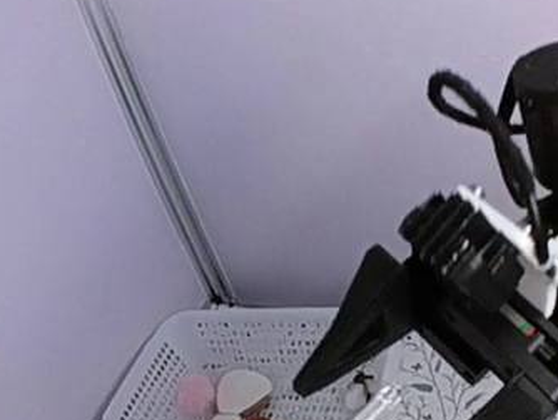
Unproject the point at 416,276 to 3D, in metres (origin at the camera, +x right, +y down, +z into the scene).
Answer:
(0.067, 0.032, 0.271)

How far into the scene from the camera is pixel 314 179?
2.628 ft

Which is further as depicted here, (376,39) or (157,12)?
(157,12)

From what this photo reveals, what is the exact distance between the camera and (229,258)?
38.40 inches

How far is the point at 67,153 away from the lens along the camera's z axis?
756 mm

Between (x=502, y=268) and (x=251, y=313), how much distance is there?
596 millimetres

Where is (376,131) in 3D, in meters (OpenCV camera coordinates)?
(0.124, -0.100, 0.713)

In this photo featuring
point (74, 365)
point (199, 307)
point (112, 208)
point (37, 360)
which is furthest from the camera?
point (199, 307)

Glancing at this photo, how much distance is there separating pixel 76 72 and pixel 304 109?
1.083 feet

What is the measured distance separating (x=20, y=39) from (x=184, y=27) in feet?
0.731

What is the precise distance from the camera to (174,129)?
86.2cm

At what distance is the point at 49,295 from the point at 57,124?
23.3cm

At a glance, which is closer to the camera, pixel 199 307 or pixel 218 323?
pixel 218 323

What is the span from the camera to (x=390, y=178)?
743mm

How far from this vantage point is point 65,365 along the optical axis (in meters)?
0.744

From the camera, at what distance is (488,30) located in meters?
0.576

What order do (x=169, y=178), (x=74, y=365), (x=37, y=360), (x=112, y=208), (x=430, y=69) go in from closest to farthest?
(x=430, y=69) < (x=37, y=360) < (x=74, y=365) < (x=112, y=208) < (x=169, y=178)

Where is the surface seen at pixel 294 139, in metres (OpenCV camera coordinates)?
(0.022, -0.096, 0.776)

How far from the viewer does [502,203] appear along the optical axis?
690mm

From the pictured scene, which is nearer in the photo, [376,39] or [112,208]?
[376,39]

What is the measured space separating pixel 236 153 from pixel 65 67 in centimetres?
27.8

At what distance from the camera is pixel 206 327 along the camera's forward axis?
78.6 cm

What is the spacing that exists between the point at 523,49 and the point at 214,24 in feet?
1.280
